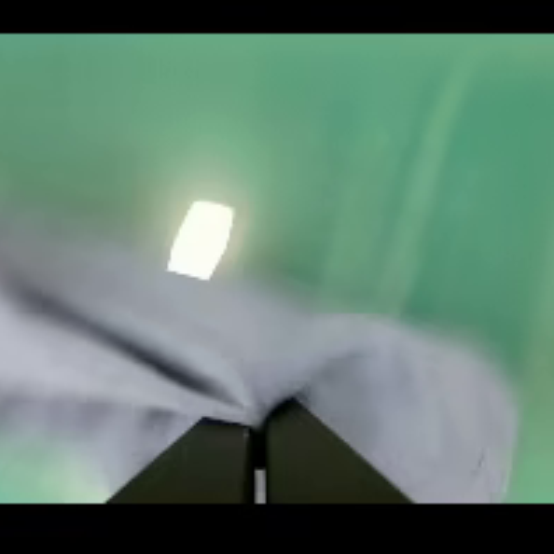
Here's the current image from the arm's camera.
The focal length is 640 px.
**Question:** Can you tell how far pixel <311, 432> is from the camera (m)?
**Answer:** 0.131 metres

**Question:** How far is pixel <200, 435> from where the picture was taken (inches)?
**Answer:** 5.0 inches

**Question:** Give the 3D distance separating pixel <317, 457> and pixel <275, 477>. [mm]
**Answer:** 10 millimetres

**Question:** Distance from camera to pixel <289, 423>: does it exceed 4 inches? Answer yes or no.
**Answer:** yes

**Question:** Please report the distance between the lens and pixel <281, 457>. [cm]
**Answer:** 12.3 centimetres

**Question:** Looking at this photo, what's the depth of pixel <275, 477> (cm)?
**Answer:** 12.3 centimetres

